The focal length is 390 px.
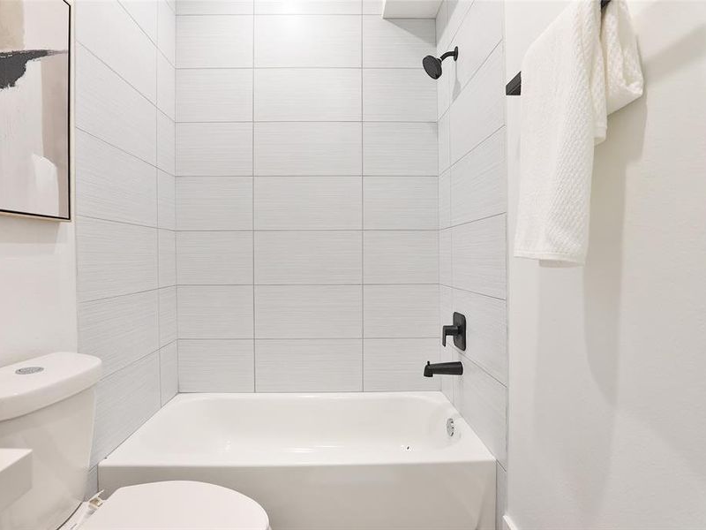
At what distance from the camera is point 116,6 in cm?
143

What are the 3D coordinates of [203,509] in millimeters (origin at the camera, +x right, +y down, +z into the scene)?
(-393, 639, 1015)

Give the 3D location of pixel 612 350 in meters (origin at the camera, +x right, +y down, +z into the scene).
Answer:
(0.52, 0.17, 0.82)

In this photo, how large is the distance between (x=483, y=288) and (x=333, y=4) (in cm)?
163

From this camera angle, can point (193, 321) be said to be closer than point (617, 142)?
No

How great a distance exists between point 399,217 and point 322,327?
0.69 metres

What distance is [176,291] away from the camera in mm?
1968

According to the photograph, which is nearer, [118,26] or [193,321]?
[118,26]

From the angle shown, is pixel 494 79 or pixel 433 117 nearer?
pixel 494 79

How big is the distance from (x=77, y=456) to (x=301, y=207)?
1373 mm

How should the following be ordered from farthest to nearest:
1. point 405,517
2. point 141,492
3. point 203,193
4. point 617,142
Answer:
point 203,193 > point 405,517 > point 141,492 > point 617,142

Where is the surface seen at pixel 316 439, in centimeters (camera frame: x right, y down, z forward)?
(-18, 86, 194)

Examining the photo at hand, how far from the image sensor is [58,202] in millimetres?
1106

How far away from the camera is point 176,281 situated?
6.48 feet

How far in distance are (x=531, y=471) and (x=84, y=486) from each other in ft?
4.03

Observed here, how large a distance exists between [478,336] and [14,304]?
4.78 feet

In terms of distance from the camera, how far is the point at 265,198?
6.55ft

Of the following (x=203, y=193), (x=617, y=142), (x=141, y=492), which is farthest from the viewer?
(x=203, y=193)

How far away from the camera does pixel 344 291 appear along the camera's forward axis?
203 centimetres

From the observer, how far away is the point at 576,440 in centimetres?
94

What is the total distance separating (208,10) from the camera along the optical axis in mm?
1977

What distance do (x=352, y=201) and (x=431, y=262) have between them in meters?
0.52

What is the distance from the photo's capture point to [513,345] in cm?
125
